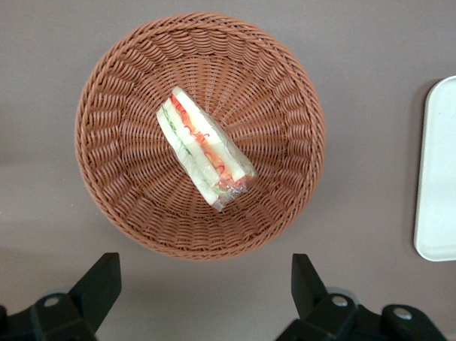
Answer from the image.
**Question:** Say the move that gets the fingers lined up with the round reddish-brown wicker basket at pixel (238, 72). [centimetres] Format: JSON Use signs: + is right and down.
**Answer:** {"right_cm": 2.5, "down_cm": -13.2}

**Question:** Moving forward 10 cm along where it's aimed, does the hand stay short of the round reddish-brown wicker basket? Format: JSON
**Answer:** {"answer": true}

